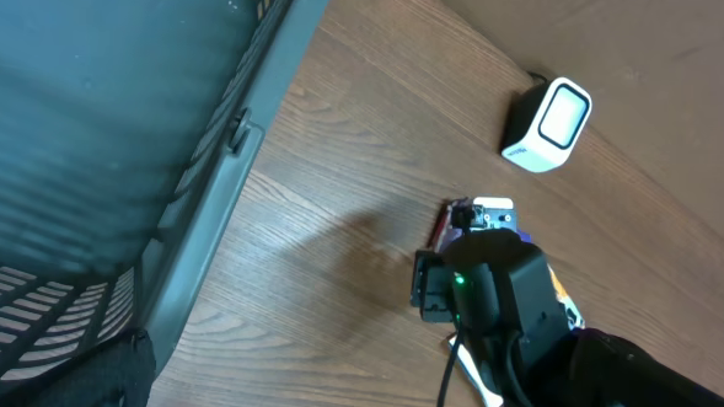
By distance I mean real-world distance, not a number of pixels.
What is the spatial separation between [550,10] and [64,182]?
625 mm

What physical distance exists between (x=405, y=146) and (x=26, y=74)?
42.1 cm

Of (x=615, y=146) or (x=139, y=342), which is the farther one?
(x=615, y=146)

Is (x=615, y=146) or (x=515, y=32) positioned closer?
(x=515, y=32)

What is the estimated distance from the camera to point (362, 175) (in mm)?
529

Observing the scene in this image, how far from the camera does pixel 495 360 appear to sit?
0.282 m

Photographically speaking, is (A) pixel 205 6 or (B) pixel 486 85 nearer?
(A) pixel 205 6

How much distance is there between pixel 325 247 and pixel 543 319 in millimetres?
284

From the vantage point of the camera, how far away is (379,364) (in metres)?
0.515

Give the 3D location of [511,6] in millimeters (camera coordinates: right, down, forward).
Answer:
(216, -284, 580)

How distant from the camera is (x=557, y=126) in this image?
590 millimetres

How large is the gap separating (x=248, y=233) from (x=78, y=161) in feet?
0.589

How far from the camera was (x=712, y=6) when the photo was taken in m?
0.474

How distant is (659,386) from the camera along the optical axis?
2.60 inches

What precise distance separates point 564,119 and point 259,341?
20.50 inches

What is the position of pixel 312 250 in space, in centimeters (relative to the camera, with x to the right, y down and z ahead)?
(-6.1, 5.7, 49.1)

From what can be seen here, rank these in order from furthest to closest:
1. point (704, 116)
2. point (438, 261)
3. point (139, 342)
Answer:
point (704, 116), point (438, 261), point (139, 342)

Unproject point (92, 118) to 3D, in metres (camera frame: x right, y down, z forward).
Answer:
(-0.259, -0.082, 0.378)

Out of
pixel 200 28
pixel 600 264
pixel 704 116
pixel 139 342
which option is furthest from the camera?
pixel 600 264

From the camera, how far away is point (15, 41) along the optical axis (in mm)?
356

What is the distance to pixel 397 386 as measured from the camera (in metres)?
0.524

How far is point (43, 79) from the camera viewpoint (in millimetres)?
363

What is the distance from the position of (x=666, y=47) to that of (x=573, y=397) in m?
0.634
